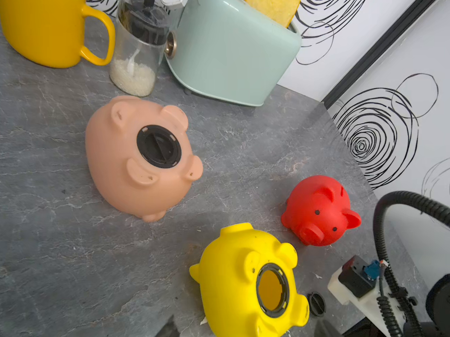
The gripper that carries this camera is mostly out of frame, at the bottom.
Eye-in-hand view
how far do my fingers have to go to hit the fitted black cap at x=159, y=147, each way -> left: 8.6 cm, up: 2.8 cm, forward: 16.1 cm
